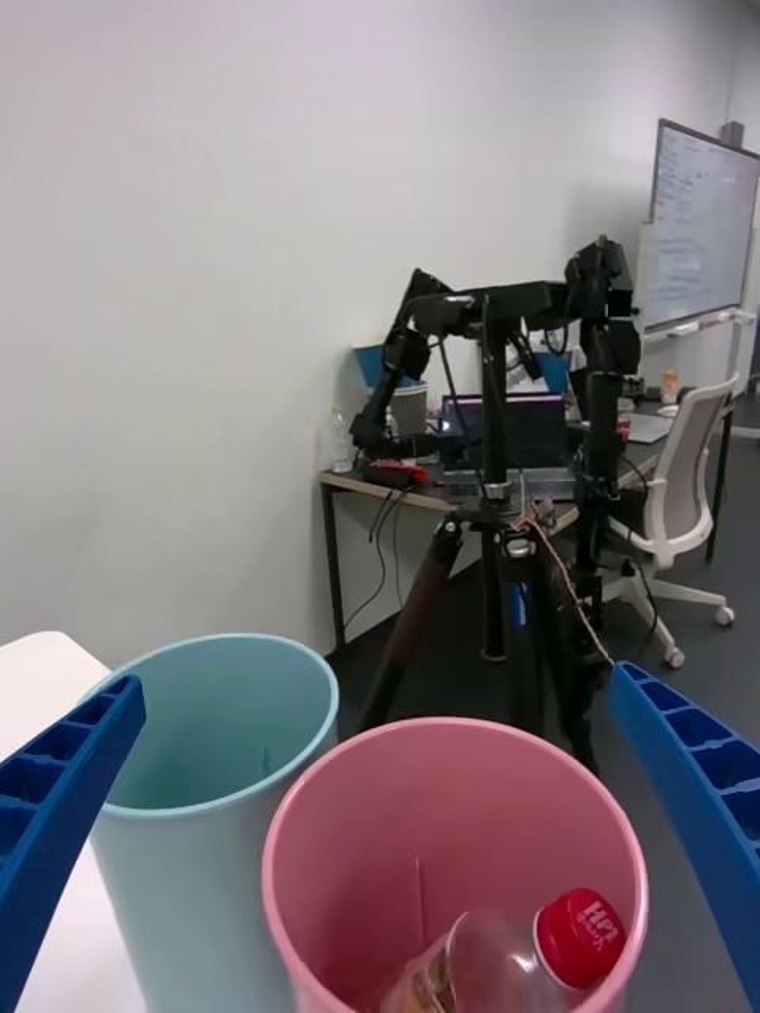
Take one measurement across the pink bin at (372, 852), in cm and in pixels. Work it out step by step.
True size ≈ 16.1 cm
Edges: (263, 865), (643, 865)
Size in the image = 643 - 263 = 380 px
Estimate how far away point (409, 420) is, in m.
1.939
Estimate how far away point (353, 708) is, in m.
1.883
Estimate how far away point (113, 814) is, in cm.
30.3
